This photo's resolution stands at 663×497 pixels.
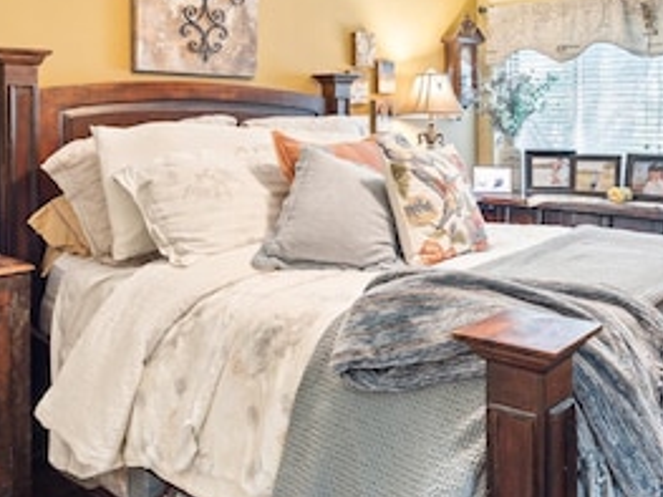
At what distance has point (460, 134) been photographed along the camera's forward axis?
4913mm

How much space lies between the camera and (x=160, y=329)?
2043 mm

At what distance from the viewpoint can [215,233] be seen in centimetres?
241

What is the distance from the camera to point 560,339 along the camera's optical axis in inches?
45.6

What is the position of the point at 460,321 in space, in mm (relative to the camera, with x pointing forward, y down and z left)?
(1374, 143, -259)

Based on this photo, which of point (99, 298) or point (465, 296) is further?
point (99, 298)

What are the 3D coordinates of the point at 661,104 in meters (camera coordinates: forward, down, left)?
(4.05, -0.89, -2.04)

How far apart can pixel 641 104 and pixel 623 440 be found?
11.3 feet

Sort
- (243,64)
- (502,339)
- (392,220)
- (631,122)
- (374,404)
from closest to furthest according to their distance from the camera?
(502,339) < (374,404) < (392,220) < (243,64) < (631,122)

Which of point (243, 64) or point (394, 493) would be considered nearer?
point (394, 493)

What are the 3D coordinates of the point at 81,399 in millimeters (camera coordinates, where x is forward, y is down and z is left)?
(2232, 432, 694)

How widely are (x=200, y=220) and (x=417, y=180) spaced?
723 millimetres

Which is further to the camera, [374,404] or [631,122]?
[631,122]

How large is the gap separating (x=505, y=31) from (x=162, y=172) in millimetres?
3105

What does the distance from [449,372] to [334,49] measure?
3068 millimetres

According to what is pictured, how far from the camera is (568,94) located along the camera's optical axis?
453 centimetres

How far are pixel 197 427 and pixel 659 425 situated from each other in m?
1.09

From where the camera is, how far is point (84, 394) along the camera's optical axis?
222cm

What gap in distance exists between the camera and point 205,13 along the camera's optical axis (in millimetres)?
3411

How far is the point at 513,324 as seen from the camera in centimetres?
124

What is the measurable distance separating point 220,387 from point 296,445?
1.07ft

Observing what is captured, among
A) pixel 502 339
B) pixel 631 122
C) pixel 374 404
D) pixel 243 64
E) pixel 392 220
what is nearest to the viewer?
pixel 502 339

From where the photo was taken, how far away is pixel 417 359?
1343 mm
